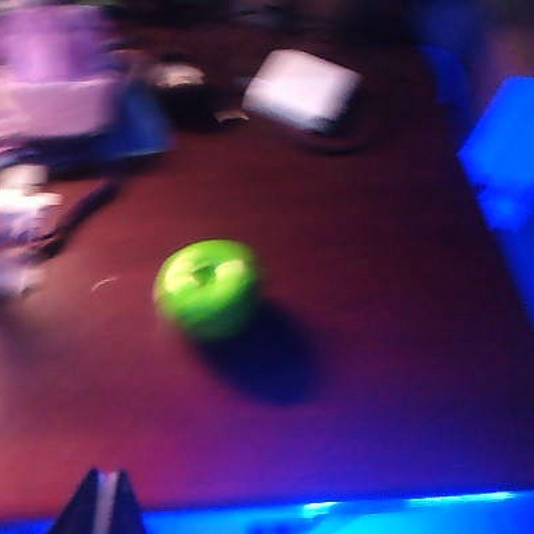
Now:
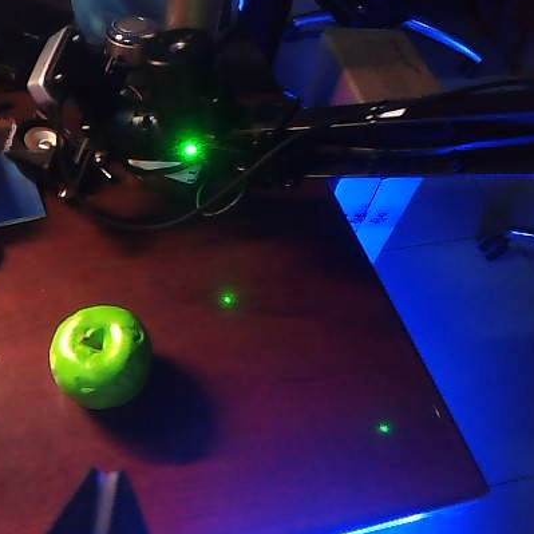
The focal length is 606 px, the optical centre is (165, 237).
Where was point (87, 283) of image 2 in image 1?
[200, 219]
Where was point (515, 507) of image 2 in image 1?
out of view
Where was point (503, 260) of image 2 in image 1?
out of view
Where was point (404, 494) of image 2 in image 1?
[504, 467]
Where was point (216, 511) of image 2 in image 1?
[308, 452]
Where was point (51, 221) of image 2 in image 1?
[170, 156]
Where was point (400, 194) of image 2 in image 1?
out of view
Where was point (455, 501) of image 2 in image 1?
out of view
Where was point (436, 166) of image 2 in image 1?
moved
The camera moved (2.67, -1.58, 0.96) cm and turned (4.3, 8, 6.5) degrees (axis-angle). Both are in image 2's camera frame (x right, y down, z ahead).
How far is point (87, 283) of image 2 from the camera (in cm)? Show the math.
Match in image 1: (200, 219)
Lens distortion: small
With the camera's turn undone = (200, 219) rotated by (-4.3, -8, -6.5) degrees = (116, 265)
Parallax in x = 116 - 87 = 29 px
Pixels from centre = 116 - 165 = -49 px
Depth = (focal length × move right - pixels from centre × move ahead) / parallax = (606 × 2.67 - (-49) × 0.96) / 29 = (1618.02 - (-47.04)) / 29 = 1665.06 / 29 = 57.4 cm
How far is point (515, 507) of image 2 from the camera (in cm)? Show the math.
Match in image 1: out of view, so can't triangulate
Depth ≈ 123.7 cm
